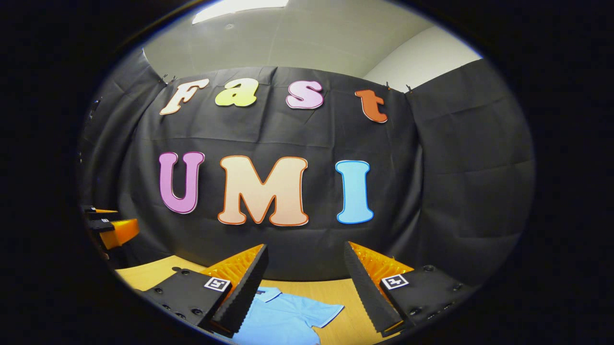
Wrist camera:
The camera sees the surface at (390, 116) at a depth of 81.5 centimetres.
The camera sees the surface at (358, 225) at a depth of 59.0 centimetres.
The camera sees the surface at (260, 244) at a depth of 51.8 centimetres.
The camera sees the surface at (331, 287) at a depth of 46.8 centimetres.
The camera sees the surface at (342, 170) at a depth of 63.2 centimetres.
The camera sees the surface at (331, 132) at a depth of 68.4 centimetres.
